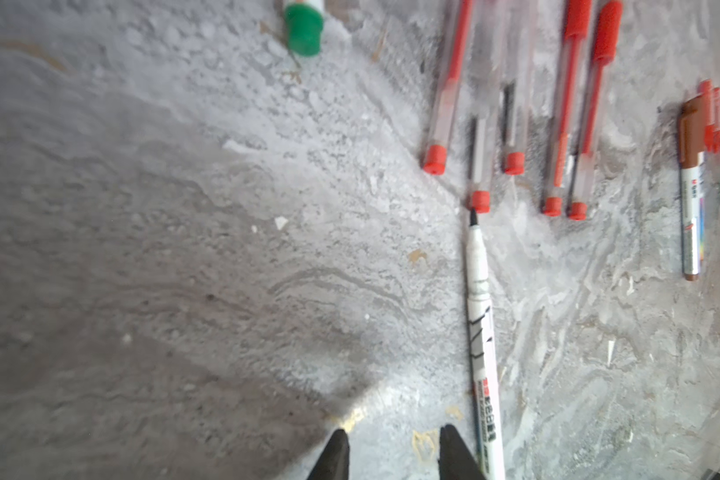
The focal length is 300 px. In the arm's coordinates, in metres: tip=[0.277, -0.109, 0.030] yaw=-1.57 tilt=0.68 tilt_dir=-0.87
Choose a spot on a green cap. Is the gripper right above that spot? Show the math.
Green cap: at (303, 19)
Spot straight below the gripper: (364, 418)
Offset right in the picture ≈ -0.025 m
Offset up in the picture ≈ 0.115 m
Picture right, in the arm's axes = (cos(yaw), sin(yaw)) = (cos(-1.57), sin(-1.57)) = (0.001, -1.000)
Picture up, in the arm's axes = (-sin(yaw), cos(yaw)) = (1.000, 0.001)
Move = offset right * picture right + offset up * picture up = -0.025 * (0.001, -1.000) + 0.115 * (1.000, 0.001) = (0.115, 0.025) m
Goal = tip + move = (0.277, -0.109) + (0.115, 0.025) = (0.392, -0.084) m
Length of the move = sqrt(0.115^2 + 0.025^2) = 0.118 m
Lined up (within 0.02 m)? 0.118 >= 0.02, so no
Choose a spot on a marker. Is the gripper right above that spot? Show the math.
Marker: at (691, 120)
Spot straight below the gripper: (364, 418)
Offset right in the picture ≈ 0.287 m
Offset up in the picture ≈ 0.159 m
Picture right, in the arm's axes = (cos(yaw), sin(yaw)) = (cos(-1.57), sin(-1.57)) = (0.001, -1.000)
Picture up, in the arm's axes = (-sin(yaw), cos(yaw)) = (1.000, 0.001)
Move = offset right * picture right + offset up * picture up = 0.287 * (0.001, -1.000) + 0.159 * (1.000, 0.001) = (0.159, -0.287) m
Goal = tip + move = (0.277, -0.109) + (0.159, -0.287) = (0.436, -0.396) m
Length of the move = sqrt(0.159^2 + (-0.287)^2) = 0.328 m
Lined up (within 0.02 m)? 0.328 >= 0.02, so no
